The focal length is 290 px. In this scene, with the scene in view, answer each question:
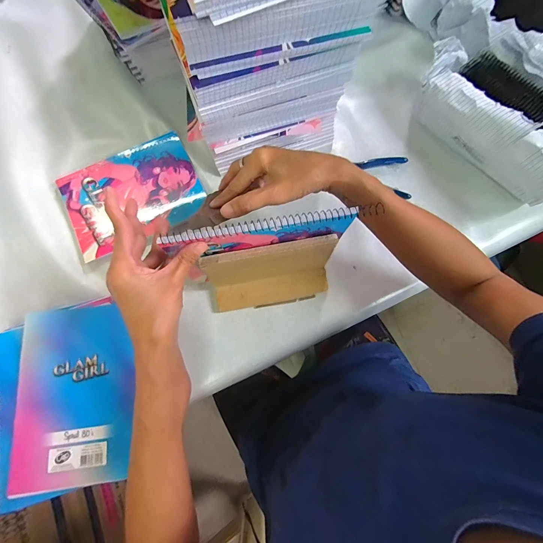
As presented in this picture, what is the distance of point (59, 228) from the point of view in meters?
0.442

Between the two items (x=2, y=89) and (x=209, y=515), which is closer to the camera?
(x=2, y=89)

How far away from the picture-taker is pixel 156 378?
264 millimetres

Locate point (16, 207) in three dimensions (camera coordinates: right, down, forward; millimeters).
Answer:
(-388, -97, 444)

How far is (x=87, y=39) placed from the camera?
0.530 metres

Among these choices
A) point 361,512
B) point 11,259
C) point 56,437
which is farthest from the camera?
point 11,259

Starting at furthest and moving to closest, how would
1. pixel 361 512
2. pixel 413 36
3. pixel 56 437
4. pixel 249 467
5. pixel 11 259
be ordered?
pixel 413 36, pixel 249 467, pixel 11 259, pixel 56 437, pixel 361 512

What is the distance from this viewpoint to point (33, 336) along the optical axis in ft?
1.174

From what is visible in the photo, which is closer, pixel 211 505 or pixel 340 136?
pixel 340 136

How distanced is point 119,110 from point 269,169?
0.376 meters

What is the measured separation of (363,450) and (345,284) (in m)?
0.218

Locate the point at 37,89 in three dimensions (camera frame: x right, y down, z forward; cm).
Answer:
(-40.7, -31.6, 50.7)

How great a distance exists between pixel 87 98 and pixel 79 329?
1.350ft

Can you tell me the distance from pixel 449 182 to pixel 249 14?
0.375 m

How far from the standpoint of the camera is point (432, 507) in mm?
188

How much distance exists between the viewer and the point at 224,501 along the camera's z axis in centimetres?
111.8

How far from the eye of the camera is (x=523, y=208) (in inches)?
18.40

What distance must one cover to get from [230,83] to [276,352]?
1.096 feet

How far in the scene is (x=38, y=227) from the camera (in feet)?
1.434

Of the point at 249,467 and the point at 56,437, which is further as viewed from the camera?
the point at 249,467

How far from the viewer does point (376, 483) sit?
0.225m

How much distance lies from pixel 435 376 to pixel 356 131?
3.444ft

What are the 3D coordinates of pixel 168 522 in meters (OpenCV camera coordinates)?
(-0.093, 0.226, 0.263)
